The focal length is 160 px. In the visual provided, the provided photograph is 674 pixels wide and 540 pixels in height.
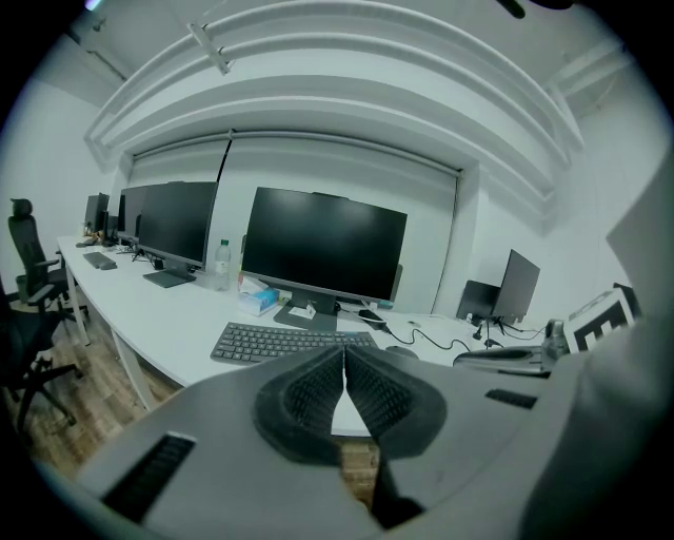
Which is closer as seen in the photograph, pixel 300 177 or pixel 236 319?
pixel 236 319

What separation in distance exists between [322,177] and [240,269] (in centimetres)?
76.0

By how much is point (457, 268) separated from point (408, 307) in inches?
16.68

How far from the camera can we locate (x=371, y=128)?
77.1cm

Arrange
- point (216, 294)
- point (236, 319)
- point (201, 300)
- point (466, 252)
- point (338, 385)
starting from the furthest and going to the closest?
point (466, 252) → point (216, 294) → point (201, 300) → point (236, 319) → point (338, 385)

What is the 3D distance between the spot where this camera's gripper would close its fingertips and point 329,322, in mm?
457

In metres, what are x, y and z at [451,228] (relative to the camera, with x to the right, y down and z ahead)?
(0.795, -0.283, 0.981)

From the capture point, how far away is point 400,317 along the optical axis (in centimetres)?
72.6

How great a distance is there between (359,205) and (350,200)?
0.034 meters

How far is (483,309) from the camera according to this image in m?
0.768

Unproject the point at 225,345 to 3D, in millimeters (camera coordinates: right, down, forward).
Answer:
(-254, 173, 290)

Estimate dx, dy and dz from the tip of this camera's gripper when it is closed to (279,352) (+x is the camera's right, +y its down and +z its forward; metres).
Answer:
(-0.144, 0.139, 0.212)

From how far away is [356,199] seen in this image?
95.3cm

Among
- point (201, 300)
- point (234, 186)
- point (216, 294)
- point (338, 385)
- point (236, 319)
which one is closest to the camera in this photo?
point (338, 385)

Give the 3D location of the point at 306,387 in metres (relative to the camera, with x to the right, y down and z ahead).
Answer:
(-0.016, 0.059, 0.067)

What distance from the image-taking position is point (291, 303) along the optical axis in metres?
0.601

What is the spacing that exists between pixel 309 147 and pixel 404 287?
1.151 m

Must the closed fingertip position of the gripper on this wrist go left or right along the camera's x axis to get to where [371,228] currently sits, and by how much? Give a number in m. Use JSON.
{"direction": "right", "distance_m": 0.095}

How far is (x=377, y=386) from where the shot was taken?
0.237 feet

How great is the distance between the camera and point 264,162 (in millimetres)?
914

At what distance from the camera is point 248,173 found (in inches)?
36.24

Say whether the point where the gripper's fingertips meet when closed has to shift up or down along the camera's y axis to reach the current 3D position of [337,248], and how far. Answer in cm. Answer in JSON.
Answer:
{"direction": "up", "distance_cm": 11.7}

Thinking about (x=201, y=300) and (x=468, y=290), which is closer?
(x=201, y=300)

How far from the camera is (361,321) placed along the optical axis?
2.032ft

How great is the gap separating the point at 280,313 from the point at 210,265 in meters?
0.905

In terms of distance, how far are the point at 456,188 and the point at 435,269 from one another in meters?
0.631

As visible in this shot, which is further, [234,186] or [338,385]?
[234,186]
